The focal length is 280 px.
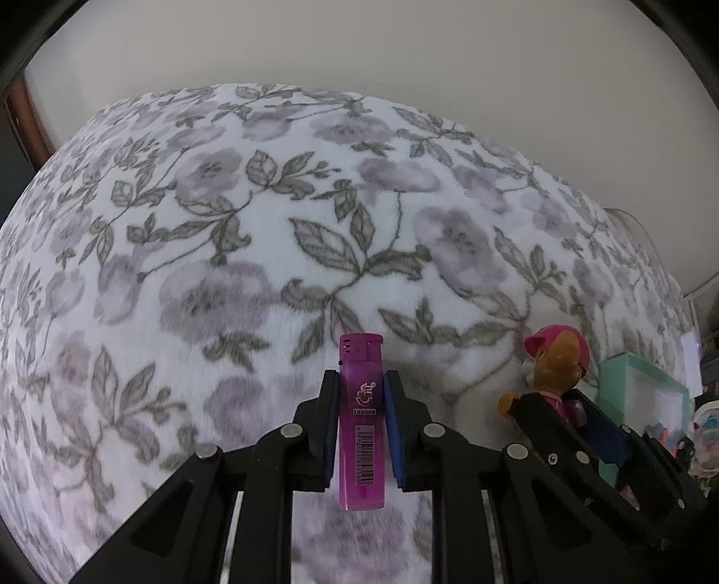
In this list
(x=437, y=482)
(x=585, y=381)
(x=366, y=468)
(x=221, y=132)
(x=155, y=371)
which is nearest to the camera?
(x=437, y=482)

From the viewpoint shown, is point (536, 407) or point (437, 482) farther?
point (536, 407)

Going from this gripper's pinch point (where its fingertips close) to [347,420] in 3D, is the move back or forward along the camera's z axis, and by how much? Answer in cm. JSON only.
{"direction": "back", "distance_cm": 1.9}

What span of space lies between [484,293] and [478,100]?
0.261m

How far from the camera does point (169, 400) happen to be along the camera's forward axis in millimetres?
120

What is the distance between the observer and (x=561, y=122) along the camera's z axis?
214 mm

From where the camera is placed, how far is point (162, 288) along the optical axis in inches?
5.66

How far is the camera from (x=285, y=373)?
0.136 meters

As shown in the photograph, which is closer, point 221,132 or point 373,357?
point 373,357

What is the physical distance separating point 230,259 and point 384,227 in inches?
4.02

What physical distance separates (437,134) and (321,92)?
14.9cm

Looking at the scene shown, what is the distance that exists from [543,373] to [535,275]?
100 mm

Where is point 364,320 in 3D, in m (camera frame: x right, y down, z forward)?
(0.003, 0.006, 0.152)

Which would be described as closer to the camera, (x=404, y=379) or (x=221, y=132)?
(x=404, y=379)

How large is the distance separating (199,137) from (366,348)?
0.266 metres

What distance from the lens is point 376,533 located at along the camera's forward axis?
0.108 metres

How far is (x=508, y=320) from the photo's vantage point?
0.164m

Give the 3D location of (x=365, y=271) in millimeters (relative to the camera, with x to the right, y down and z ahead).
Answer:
(4, -23, 164)

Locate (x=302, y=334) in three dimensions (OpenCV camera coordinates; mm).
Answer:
(-30, 14, 145)

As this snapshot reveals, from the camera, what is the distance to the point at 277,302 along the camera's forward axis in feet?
0.492

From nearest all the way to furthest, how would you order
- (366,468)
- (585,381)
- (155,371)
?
(366,468), (155,371), (585,381)

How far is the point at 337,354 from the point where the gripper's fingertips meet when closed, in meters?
0.020

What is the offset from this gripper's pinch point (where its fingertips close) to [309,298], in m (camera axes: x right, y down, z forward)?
(-0.027, -0.041, 0.023)

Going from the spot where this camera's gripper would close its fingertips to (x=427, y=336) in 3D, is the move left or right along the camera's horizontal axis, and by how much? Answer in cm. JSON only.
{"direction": "right", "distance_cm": 3.9}

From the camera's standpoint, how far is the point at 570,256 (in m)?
0.198

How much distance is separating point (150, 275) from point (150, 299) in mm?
19

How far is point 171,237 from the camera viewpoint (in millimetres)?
159
